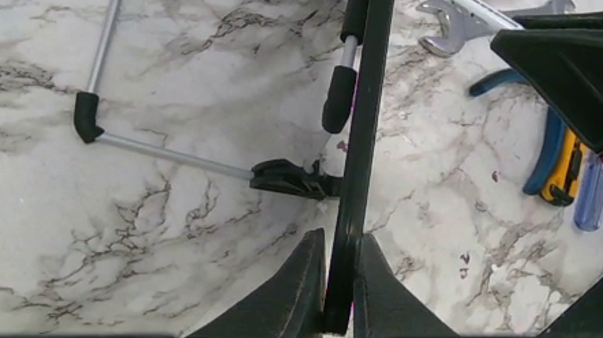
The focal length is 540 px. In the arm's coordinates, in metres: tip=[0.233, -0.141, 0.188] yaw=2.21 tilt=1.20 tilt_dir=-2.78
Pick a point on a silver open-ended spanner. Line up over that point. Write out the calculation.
Silver open-ended spanner: pixel (460, 26)
Going straight down, the gripper lands at: (168, 273)
Offset right in the image ≈ 0.217 m
Offset up in the image ≈ 0.212 m
Image right, in the arm's axes = (cos(yaw), sin(yaw)) = (cos(2.21), sin(2.21)) = (-0.597, 0.803)
Image up, in the arm's axes = (-sin(yaw), cos(yaw)) = (-0.803, -0.597)
Move = offset right × image right + offset up × image up = 0.217 × (-0.597, 0.803) + 0.212 × (-0.803, -0.597) = (-0.300, 0.048) m
New position = tip + move = (0.233, -0.141) + (-0.300, 0.048) = (-0.067, -0.093) m
Distance to move = √((-0.300)² + 0.048²) = 0.304 m
Lined up to begin with (within 0.02 m)? 0.304 ≥ 0.02, so no
